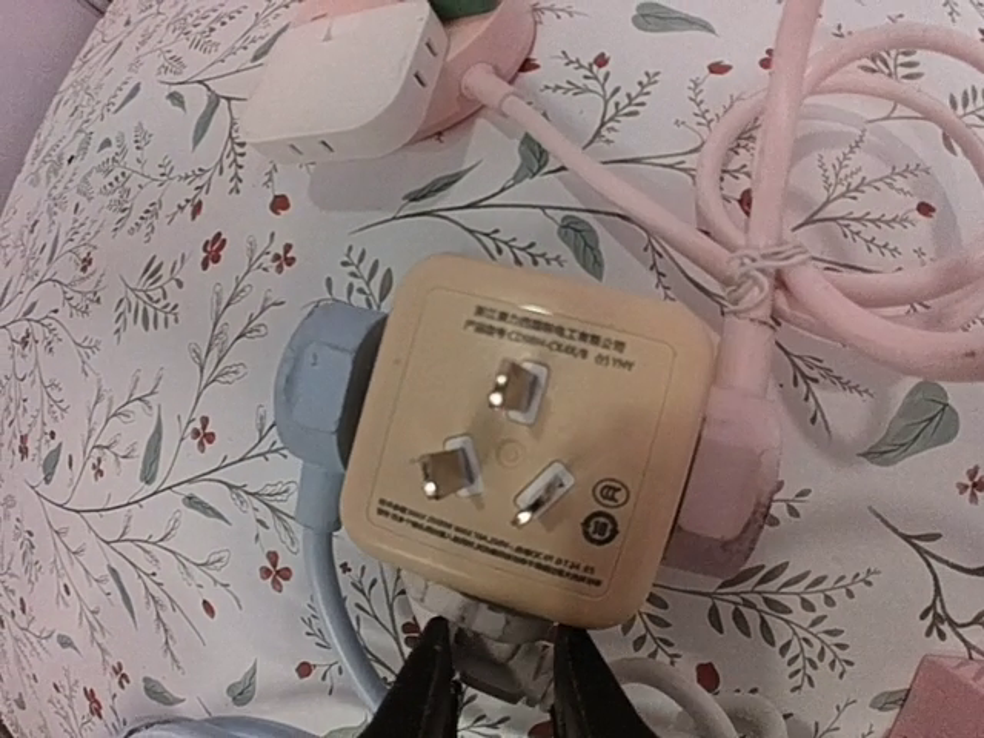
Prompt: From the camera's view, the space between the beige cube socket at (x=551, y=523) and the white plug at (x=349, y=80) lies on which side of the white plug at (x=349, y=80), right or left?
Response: right

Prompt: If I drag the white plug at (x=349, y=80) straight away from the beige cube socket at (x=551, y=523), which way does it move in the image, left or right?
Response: left

